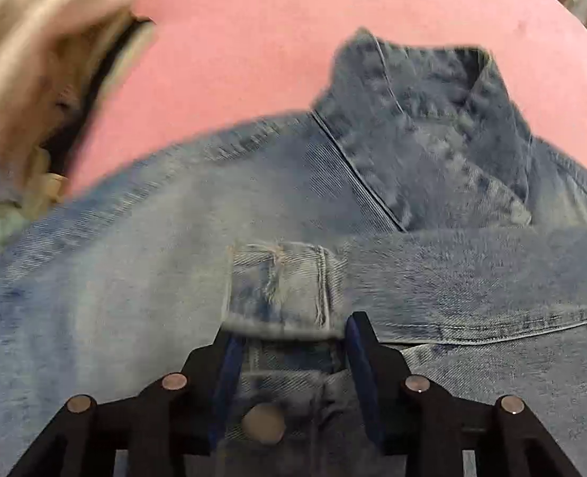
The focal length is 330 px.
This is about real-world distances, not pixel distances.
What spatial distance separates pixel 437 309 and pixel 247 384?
0.290ft

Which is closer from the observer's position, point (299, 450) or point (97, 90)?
point (299, 450)

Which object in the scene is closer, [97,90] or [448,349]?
[448,349]

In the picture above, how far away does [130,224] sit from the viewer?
0.143m

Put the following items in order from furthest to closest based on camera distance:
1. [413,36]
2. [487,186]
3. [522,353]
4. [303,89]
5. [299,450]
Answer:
[413,36]
[303,89]
[487,186]
[522,353]
[299,450]

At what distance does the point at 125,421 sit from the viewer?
6.5 centimetres

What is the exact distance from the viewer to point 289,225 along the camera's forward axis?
14.8 centimetres

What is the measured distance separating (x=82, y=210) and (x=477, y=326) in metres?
0.205

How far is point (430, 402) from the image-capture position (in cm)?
6.8

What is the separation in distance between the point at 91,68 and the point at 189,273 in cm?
21.1

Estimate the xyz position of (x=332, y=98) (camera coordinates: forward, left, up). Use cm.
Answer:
(16.6, -2.1, 7.7)

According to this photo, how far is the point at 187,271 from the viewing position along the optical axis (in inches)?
5.37

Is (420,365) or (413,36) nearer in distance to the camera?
(420,365)

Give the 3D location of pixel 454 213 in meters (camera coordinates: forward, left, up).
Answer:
(0.156, -0.085, 0.013)

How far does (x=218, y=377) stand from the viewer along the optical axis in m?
0.083

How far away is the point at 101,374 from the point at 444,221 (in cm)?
17.8

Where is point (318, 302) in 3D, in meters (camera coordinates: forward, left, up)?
(0.123, -0.010, -0.024)

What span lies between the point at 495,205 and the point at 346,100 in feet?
0.338

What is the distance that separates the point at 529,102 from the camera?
0.215 meters

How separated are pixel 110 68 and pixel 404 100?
231 mm

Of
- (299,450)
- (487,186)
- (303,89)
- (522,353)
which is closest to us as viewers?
(299,450)

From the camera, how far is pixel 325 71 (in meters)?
0.211

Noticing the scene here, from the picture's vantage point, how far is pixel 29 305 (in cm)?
12.4
